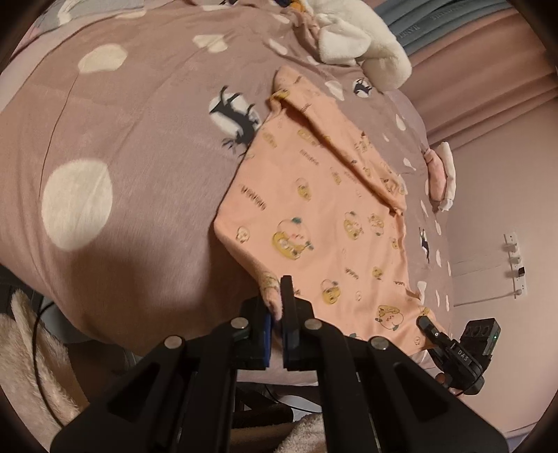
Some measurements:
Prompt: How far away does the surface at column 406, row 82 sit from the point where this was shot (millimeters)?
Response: 993 mm

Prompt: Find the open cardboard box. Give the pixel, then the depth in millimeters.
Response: not in frame

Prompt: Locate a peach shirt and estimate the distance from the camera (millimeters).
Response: column 314, row 209, 230 mm

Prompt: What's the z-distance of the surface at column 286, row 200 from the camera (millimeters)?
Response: 209 mm

